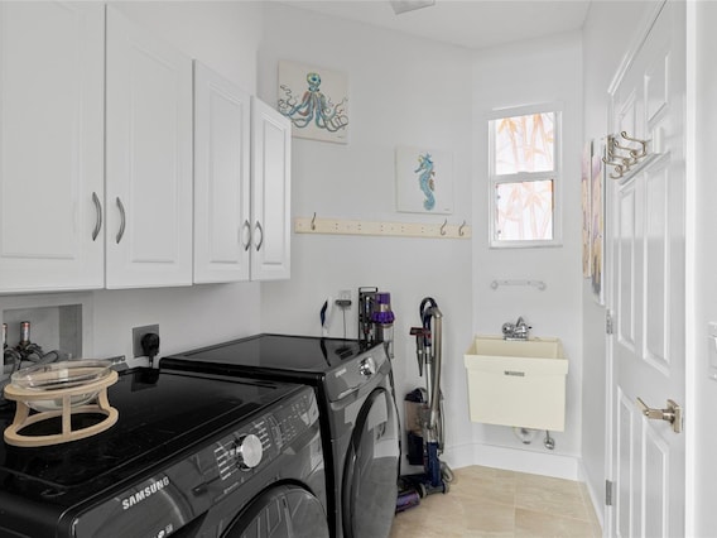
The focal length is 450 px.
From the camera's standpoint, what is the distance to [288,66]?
275cm

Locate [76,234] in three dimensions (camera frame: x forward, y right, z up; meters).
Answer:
(1.12, -0.69, 0.09)

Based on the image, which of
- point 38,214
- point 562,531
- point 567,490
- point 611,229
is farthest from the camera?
point 567,490

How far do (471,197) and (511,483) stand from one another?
1.99 metres

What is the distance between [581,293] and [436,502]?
5.47 feet

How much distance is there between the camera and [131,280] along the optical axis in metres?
1.30

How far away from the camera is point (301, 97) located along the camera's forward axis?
279 centimetres

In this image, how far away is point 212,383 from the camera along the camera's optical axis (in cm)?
155

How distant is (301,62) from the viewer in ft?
9.20

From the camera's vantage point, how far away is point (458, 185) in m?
3.31

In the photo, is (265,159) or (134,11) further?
(265,159)

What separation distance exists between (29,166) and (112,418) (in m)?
0.62

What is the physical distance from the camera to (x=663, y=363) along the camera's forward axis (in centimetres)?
129

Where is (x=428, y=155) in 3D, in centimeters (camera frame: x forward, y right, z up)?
(319, 49, 80)

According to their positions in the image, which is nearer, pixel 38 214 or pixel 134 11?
pixel 38 214

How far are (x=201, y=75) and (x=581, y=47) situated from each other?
2672 mm

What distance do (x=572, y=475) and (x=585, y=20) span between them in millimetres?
3003

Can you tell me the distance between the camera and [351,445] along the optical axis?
1668 millimetres

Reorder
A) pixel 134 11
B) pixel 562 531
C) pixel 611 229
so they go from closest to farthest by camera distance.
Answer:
pixel 134 11 < pixel 611 229 < pixel 562 531

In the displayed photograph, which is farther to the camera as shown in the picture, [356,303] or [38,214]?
[356,303]

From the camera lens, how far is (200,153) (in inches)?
63.1

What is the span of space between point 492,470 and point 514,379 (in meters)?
0.86

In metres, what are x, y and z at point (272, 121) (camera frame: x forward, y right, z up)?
(2.10, -0.40, 0.68)
